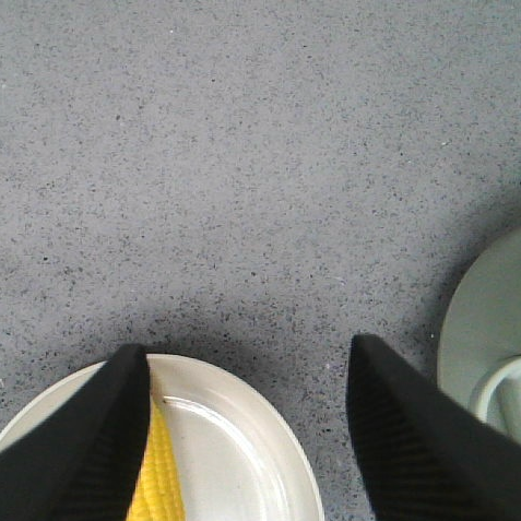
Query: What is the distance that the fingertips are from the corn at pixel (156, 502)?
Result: Estimated at 191 mm.
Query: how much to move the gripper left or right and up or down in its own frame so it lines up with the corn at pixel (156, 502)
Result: Shift 45 mm left and 152 mm down.
